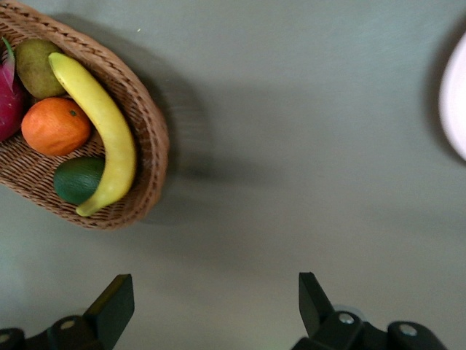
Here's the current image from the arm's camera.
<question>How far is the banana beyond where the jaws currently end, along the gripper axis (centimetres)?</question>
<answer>17.7</answer>
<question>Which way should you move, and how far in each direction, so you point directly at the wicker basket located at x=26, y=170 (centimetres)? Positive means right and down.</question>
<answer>(-29.3, -3.8)</answer>
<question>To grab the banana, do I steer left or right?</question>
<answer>left</answer>
